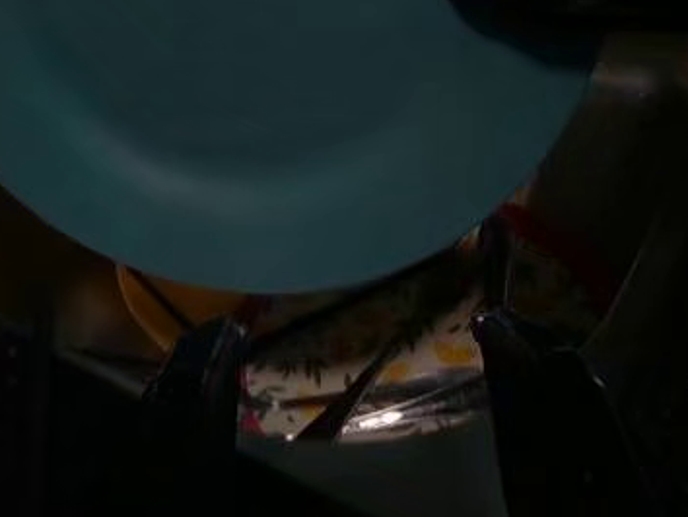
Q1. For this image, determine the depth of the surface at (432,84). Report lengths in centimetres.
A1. 22.2 centimetres

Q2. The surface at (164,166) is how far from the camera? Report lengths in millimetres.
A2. 247 millimetres

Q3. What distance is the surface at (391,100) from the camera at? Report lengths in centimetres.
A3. 23.0 centimetres

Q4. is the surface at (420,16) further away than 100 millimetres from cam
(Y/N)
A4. Y

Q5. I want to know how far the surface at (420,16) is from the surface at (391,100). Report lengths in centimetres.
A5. 2.8 centimetres

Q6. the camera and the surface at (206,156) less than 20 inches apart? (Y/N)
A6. Y

